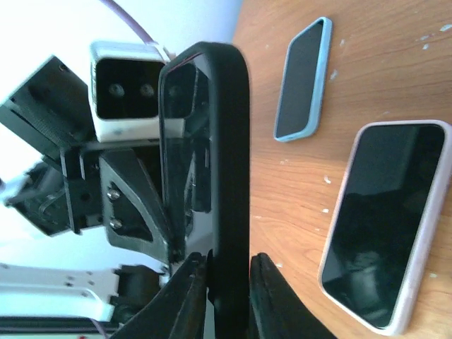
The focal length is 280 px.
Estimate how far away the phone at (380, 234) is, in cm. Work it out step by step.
Physical size: about 15.0 cm
Edge pixels: (356, 319), (413, 120)
Size in pixels = sqrt((413 - 356)^2 + (319 - 120)^2) = 207 px
Distance from the camera = focal length * physical size / size in pixels = 280 * 15.0 / 207 = 20.3 cm
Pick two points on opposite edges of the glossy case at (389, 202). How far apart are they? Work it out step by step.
Physical size: about 15.0 cm
Edge pixels: (356, 319), (413, 121)
Size in pixels = sqrt((413 - 356)^2 + (319 - 121)^2) = 206 px
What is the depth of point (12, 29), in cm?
60.0
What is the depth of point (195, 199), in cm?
10.5
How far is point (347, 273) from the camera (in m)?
0.217
